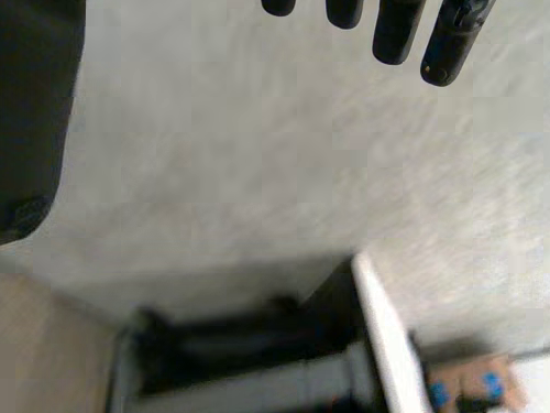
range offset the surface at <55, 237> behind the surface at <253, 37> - 37 cm
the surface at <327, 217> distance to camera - 103 cm
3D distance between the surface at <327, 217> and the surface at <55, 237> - 65 cm
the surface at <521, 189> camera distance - 98 cm
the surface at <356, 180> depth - 93 cm
